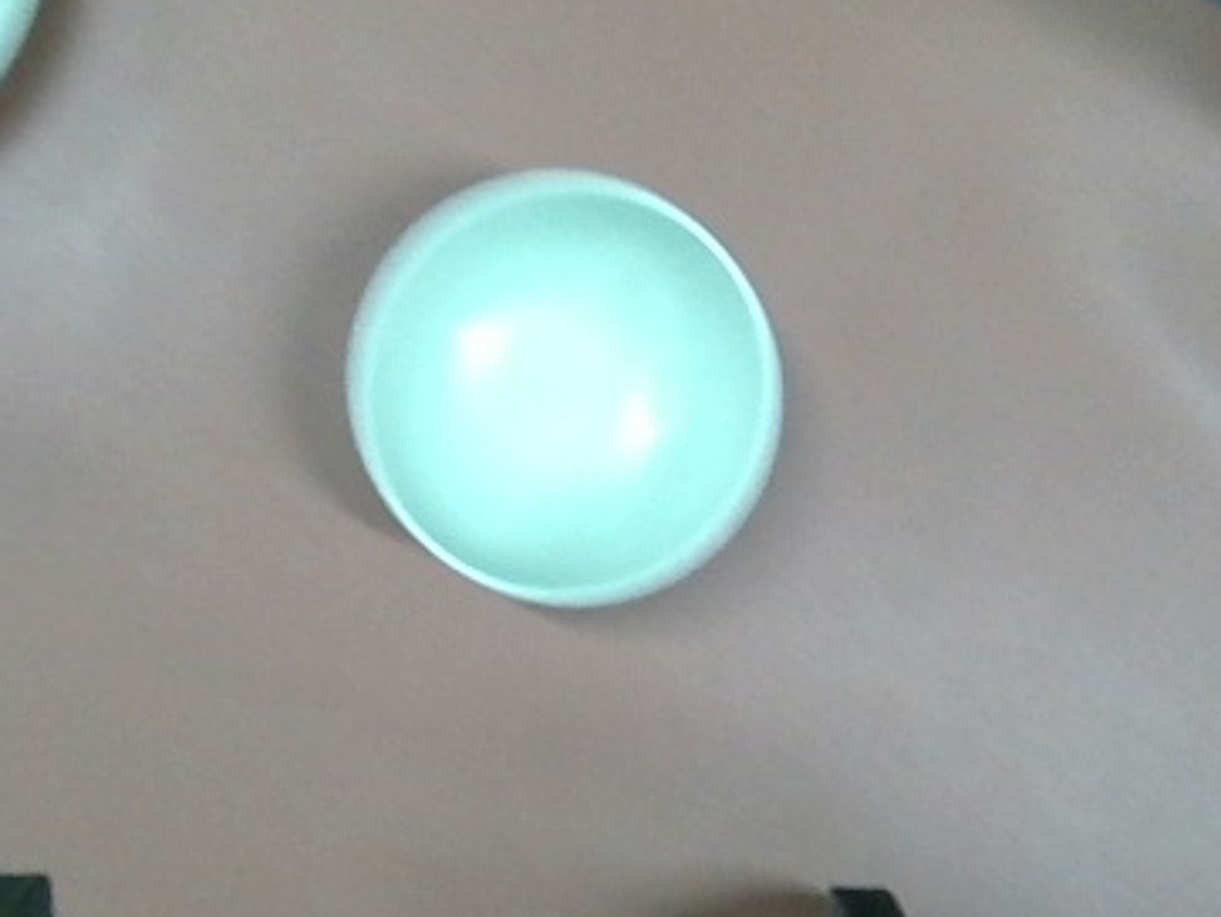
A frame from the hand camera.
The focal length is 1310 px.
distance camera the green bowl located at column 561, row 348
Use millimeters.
462 mm.

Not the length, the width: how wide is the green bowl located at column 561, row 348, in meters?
0.136 m.

